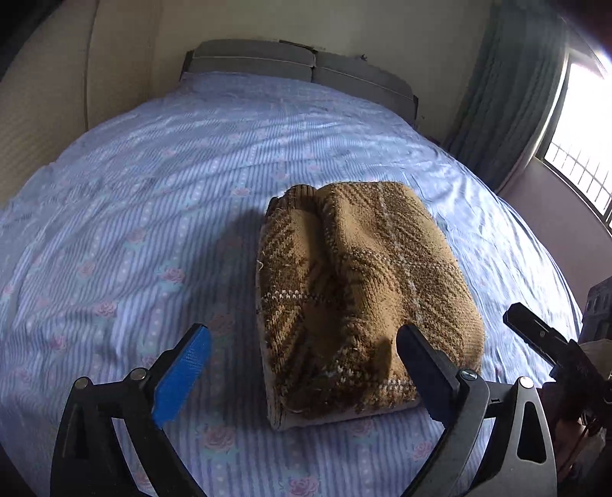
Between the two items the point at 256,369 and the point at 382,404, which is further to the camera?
the point at 256,369

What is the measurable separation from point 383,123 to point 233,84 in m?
0.87

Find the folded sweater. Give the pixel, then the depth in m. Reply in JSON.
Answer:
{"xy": [360, 302], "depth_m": 0.135}

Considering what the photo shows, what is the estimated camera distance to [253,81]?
1.08 m

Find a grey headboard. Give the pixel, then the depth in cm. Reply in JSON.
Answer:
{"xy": [298, 65], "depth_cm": 128.2}

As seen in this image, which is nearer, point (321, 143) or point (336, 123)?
point (321, 143)

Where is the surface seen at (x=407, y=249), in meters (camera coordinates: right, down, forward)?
(0.087, -0.009, 0.185)

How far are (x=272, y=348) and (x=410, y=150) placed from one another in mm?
860

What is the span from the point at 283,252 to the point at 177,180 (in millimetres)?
212

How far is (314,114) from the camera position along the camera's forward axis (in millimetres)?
710

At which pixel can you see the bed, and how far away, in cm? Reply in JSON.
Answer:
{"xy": [126, 237], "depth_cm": 19.6}

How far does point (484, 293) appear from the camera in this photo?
0.27 m

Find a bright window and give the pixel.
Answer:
(581, 145)

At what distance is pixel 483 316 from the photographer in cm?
24.8

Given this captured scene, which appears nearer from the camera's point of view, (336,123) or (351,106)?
(336,123)

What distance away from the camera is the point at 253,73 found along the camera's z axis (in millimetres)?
1213

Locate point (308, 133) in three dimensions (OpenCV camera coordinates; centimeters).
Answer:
(1.2, -30.7, 51.5)

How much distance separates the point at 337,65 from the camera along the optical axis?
1331 millimetres

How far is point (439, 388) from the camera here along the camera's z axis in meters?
0.07

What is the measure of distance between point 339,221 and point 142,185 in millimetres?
268

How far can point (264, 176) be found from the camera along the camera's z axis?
314 mm
